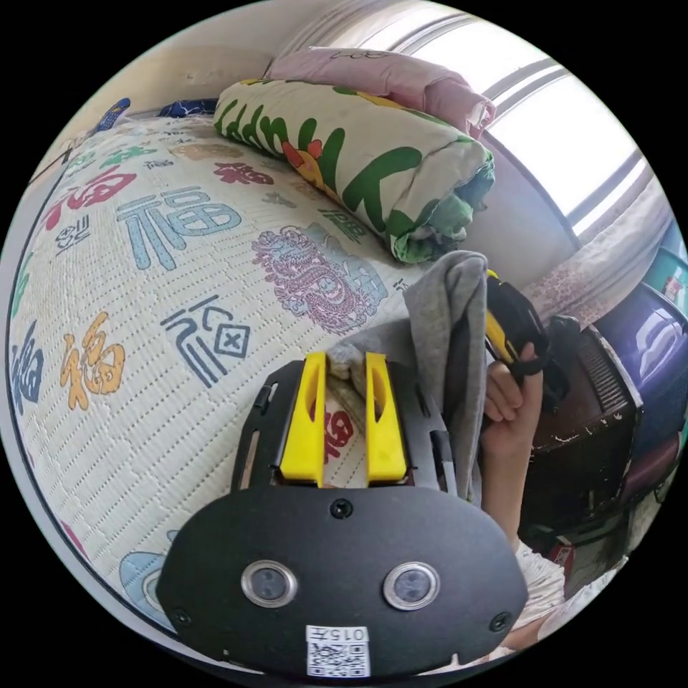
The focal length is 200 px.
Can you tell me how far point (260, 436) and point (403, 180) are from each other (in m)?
0.352

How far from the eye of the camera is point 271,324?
14.8 centimetres

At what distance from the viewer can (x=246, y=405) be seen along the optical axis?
0.364 feet

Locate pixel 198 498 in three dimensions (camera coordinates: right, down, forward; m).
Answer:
(-0.079, 0.077, 0.070)

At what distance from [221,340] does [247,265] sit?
0.082m

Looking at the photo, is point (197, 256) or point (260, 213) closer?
point (197, 256)

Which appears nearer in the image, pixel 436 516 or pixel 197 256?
pixel 436 516

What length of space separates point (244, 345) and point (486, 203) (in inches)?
35.14

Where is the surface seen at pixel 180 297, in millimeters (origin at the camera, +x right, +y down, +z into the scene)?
(-122, -39, 113)

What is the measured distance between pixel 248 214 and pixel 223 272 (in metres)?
0.115

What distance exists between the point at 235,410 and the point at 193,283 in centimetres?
10.3

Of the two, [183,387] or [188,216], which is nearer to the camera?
[183,387]

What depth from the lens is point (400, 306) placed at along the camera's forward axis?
27.5 centimetres

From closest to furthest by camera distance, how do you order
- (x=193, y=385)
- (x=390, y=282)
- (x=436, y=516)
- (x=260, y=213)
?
(x=436, y=516) < (x=193, y=385) < (x=260, y=213) < (x=390, y=282)

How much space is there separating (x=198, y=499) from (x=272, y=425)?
0.221 ft

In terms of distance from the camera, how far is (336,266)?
23.5 cm

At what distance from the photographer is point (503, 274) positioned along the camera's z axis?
60.8 cm

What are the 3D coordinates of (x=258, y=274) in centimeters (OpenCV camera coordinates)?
(-8.1, -6.9, 16.3)

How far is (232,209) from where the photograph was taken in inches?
7.26

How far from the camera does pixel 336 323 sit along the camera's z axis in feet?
0.616

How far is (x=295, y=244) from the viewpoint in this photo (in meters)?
0.214

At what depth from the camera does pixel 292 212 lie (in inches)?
9.78

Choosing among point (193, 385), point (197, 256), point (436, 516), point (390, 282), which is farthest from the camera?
point (390, 282)
